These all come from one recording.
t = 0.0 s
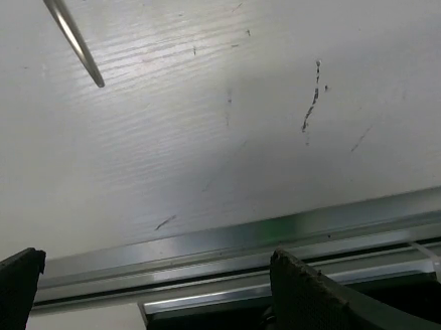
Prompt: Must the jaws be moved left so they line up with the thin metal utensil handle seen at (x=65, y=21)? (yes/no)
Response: yes

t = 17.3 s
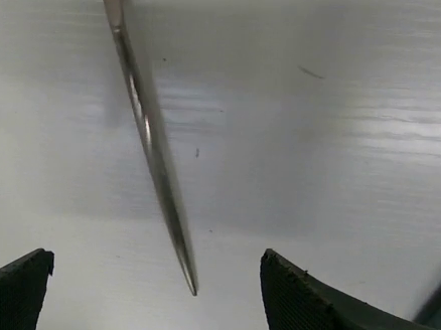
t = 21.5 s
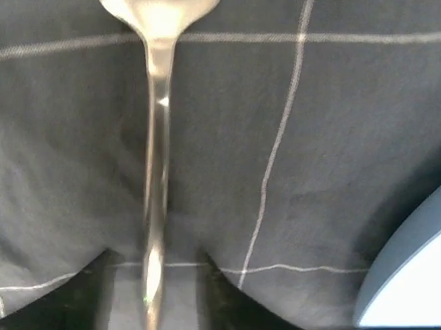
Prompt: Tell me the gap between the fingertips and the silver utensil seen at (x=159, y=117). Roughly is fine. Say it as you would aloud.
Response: six centimetres

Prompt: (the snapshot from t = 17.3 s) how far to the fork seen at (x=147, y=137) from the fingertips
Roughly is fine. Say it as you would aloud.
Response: five centimetres

